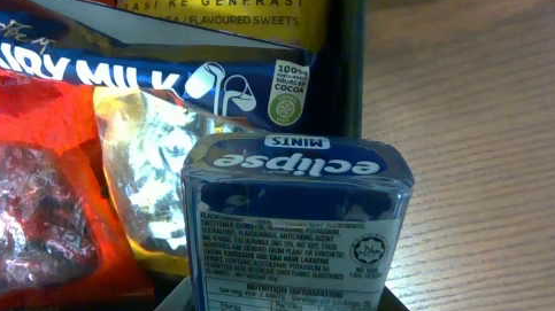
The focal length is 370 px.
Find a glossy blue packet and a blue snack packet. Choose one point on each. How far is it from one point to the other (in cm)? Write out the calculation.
Glossy blue packet: pixel (1, 28), depth ≈ 10.7 cm
Blue snack packet: pixel (298, 199), depth ≈ 6.5 cm
Gap across the image ≈ 9.6 cm
Depth gap = 10.7 - 6.5 = 4.2 cm
Total distance = sqrt(gap across the image^2 + depth gap^2) = sqrt(9.6^2 + 4.2^2) = 10.5 cm
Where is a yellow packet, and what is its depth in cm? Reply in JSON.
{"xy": [264, 1], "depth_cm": 12.3}
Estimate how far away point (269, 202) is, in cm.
6.6
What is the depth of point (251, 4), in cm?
12.3
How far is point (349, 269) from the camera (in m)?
0.070
